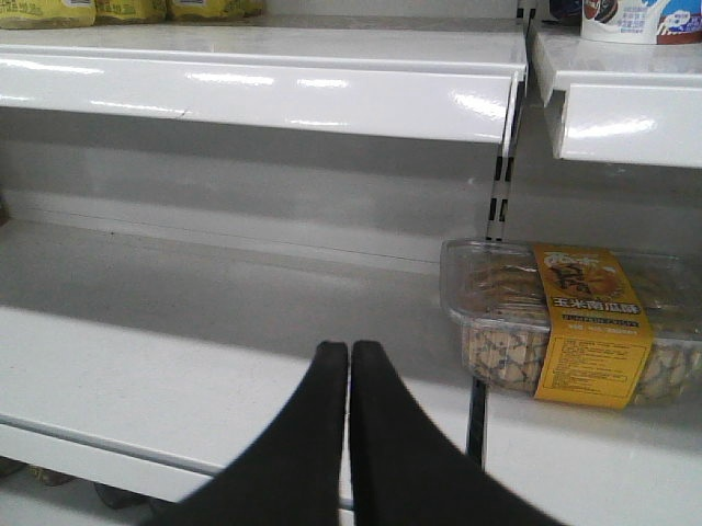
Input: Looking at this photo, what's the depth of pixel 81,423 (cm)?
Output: 45.9
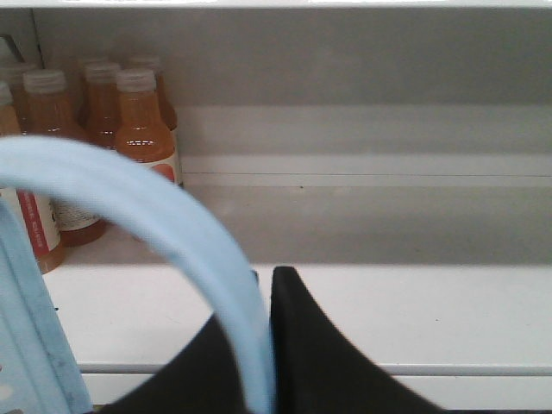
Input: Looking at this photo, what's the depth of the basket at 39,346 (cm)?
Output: 15.8
